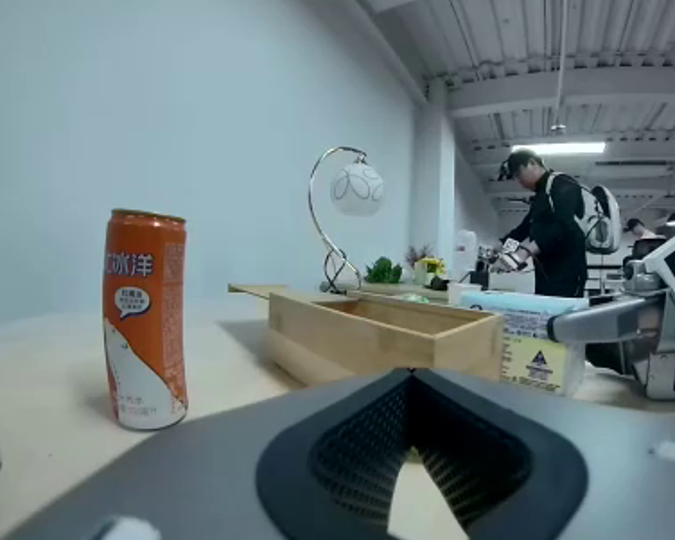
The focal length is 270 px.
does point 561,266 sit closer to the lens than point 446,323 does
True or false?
false
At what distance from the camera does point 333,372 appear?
0.240 meters
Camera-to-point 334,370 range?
0.237 meters
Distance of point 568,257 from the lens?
0.926 meters
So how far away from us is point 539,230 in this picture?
1.015 meters
